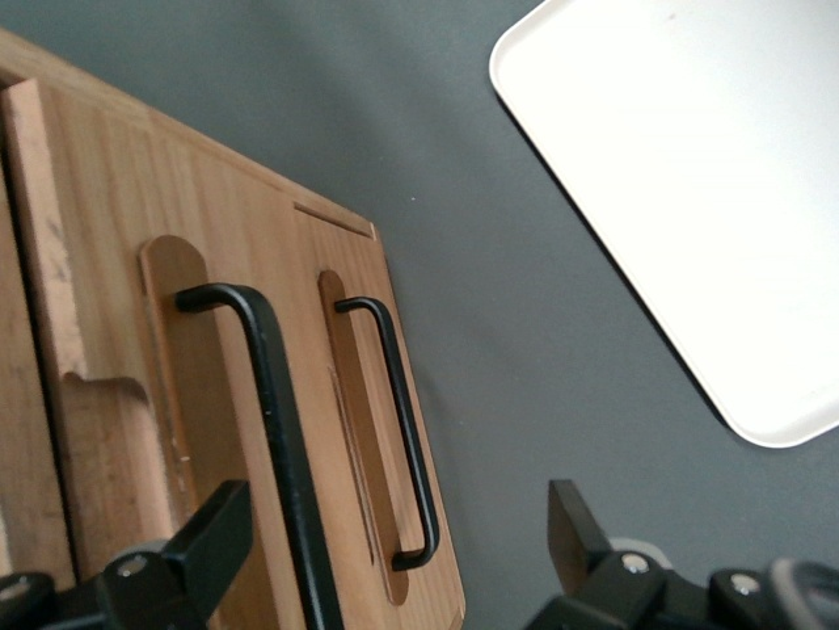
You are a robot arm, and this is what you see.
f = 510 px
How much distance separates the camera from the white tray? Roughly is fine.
roughly 37 centimeters
